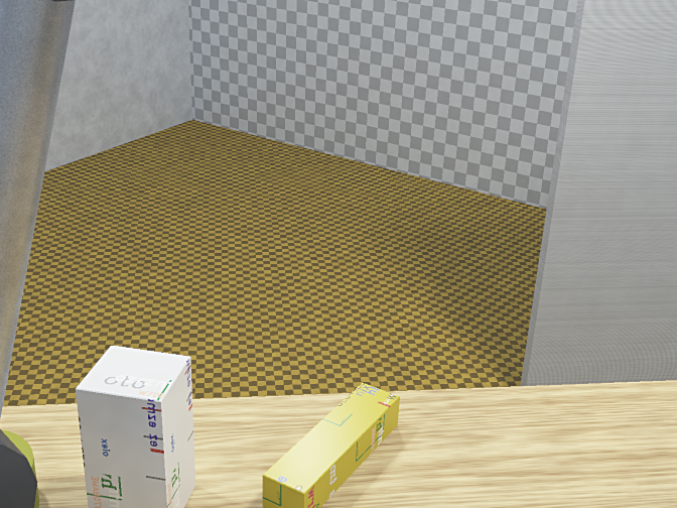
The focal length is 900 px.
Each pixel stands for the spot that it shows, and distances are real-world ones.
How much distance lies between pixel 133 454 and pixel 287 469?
14.0cm

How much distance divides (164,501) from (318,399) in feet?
0.81

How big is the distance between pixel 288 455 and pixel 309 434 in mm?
35

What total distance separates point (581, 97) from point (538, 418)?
120.4 cm

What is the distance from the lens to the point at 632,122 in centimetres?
201.7

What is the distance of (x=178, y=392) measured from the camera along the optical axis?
2.451 feet

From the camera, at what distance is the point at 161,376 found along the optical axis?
0.74 meters

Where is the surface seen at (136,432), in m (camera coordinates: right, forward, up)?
(-0.163, 0.725, -0.144)

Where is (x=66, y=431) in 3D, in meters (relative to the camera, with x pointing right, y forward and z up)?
(-0.269, 0.892, -0.176)

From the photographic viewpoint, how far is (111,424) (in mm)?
727

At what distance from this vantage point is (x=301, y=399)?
95.5cm

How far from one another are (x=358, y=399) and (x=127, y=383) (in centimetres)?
25.8

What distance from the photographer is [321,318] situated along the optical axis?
8.877ft

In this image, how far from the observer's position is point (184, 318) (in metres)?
2.68

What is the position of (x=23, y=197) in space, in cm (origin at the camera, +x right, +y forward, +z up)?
(-16.9, 48.4, 3.1)

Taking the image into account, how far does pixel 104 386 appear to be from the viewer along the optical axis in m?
0.72

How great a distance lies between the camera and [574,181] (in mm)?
2065
